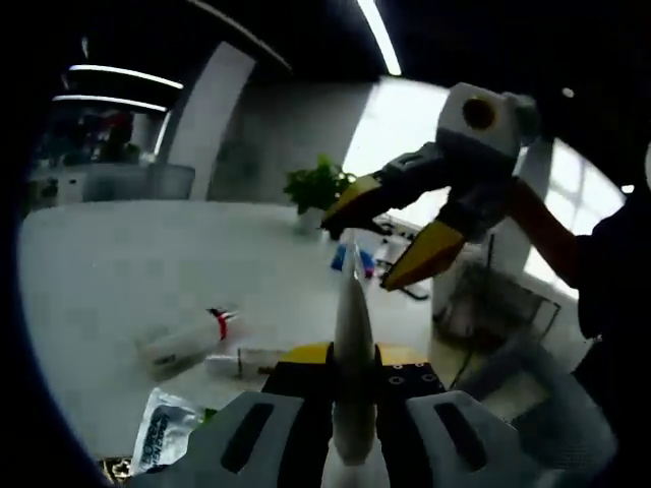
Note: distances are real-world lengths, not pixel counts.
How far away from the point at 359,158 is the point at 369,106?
69.7 centimetres

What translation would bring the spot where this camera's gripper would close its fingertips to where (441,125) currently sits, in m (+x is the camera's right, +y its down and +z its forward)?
(0.081, -0.154, 0.020)

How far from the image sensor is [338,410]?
0.080 m

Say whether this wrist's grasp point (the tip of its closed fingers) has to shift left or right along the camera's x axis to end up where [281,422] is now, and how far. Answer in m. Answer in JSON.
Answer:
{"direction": "left", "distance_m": 0.017}

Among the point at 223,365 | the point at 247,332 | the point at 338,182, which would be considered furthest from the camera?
the point at 338,182

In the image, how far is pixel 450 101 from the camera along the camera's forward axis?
0.125 metres

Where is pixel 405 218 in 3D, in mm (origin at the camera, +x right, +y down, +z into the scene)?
(602, -338, 2161)

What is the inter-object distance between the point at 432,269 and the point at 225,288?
0.375 meters

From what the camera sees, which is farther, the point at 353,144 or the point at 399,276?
the point at 353,144

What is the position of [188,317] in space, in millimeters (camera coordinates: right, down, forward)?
(-234, 99, 245)

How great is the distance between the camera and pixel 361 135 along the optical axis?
2.207 meters

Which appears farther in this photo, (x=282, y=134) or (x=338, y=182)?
(x=282, y=134)

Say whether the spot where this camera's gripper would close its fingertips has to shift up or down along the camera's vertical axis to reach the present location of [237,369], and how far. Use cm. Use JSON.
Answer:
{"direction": "down", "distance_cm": 8.2}

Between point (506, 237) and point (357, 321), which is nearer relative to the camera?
point (357, 321)

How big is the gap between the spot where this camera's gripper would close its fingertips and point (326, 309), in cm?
30.0

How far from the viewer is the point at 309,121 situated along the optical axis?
2.317 metres

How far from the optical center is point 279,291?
16.61 inches

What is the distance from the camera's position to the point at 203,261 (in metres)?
0.410

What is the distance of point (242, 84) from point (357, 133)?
166.0 centimetres

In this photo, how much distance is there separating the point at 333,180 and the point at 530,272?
2025 mm

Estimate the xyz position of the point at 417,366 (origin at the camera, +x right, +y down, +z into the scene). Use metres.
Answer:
(0.029, 0.048, 0.077)

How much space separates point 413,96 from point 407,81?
23.8cm

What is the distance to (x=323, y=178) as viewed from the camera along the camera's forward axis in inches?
36.44

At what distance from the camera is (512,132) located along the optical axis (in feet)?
0.333

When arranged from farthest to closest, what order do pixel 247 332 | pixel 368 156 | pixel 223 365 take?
pixel 368 156
pixel 247 332
pixel 223 365

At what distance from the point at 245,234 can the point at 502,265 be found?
205.6cm

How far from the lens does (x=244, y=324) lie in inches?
11.32
